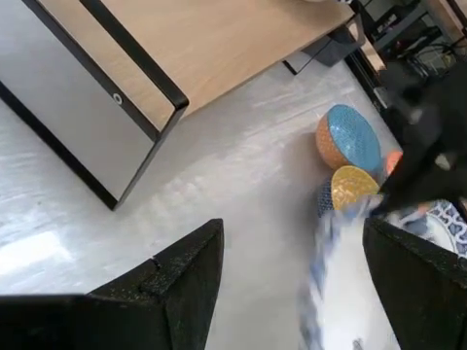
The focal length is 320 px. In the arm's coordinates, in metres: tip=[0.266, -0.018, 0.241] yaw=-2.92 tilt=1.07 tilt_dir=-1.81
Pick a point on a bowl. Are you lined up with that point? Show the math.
Bowl: pixel (347, 142)
Going straight down, the gripper lands at: (105, 315)
Error right in the image: about 0.288 m
Error up in the image: about 0.279 m
Image right, in the arm's axes = (cos(yaw), sin(yaw)) = (cos(-2.92), sin(-2.92)) = (-0.976, -0.220)
Image up, in the arm's axes = (-sin(yaw), cos(yaw)) = (0.220, -0.976)
Move = error right * image right + error up * image up = 0.288 * (-0.976, -0.220) + 0.279 * (0.220, -0.976) = (-0.220, -0.336) m
Target = tip + move = (0.266, -0.018) + (-0.220, -0.336) = (0.046, -0.354) m
Length of the move = sqrt((-0.220)^2 + (-0.336)^2) = 0.402 m
Lined up (within 0.02 m)? 0.402 >= 0.02, so no
